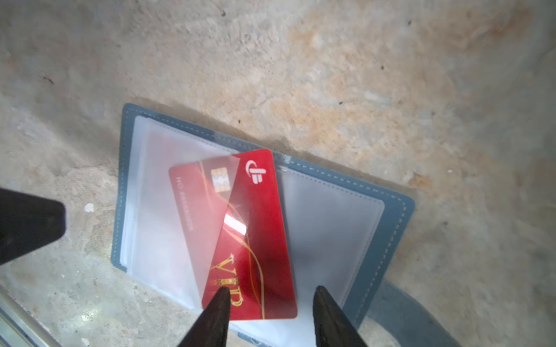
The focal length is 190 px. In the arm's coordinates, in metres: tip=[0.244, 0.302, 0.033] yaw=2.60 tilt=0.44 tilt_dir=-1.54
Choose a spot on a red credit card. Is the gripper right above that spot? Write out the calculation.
Red credit card: pixel (224, 188)
Spot straight below the gripper: (270, 286)
Error right in the image: about -0.022 m
Error up in the image: about 0.049 m
Image right, in the arm's axes = (cos(yaw), sin(yaw)) = (cos(2.60), sin(2.60)) = (-0.857, 0.516)
Image up, in the arm's axes = (-sin(yaw), cos(yaw)) = (-0.516, -0.857)
Move = error right * image right + error up * image up = -0.022 * (-0.857, 0.516) + 0.049 * (-0.516, -0.857) = (-0.006, -0.053) m
Goal = tip + move = (0.244, 0.302) + (-0.006, -0.053) = (0.238, 0.249) m
Distance to move = sqrt((-0.006)^2 + (-0.053)^2) = 0.053 m
Lined up (within 0.02 m)? 0.053 >= 0.02, so no
